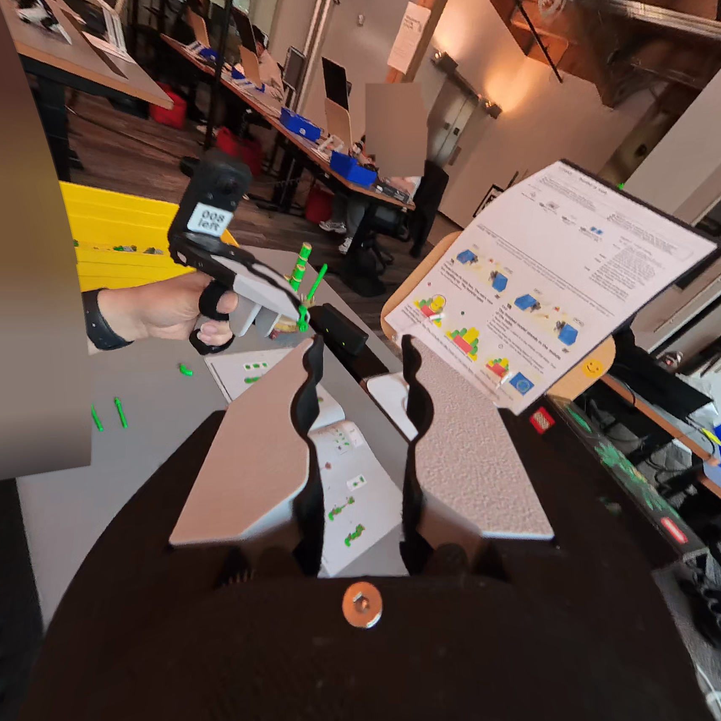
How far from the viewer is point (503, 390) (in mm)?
521

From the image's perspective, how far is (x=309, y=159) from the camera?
106.49 inches

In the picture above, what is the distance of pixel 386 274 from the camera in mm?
3405

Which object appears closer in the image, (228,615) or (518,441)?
(228,615)

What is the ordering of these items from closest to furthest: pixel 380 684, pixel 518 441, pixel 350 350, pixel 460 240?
pixel 380 684
pixel 518 441
pixel 460 240
pixel 350 350

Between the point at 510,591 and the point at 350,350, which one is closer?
the point at 510,591

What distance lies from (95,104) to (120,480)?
4.514 metres

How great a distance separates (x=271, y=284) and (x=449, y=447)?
0.291 metres

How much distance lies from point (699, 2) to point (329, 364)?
575.2 centimetres

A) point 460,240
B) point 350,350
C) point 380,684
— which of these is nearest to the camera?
point 380,684

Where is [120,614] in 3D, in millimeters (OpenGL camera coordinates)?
(-37, -39, -53)

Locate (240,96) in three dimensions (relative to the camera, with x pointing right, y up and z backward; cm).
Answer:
(-99.4, 221.1, -292.2)

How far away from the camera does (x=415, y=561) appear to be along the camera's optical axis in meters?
0.437

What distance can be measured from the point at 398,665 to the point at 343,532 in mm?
446

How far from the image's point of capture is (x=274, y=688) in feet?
0.137

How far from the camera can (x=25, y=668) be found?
248 millimetres

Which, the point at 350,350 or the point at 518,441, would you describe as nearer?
the point at 518,441

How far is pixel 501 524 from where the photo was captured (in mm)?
64

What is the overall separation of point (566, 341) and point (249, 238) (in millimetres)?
2604

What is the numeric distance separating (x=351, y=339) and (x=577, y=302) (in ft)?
1.408

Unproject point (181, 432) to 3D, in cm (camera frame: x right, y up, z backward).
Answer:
(-23.6, -9.6, -45.6)

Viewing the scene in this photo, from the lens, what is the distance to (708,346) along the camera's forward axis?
3105mm

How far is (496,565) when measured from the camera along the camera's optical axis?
59 millimetres
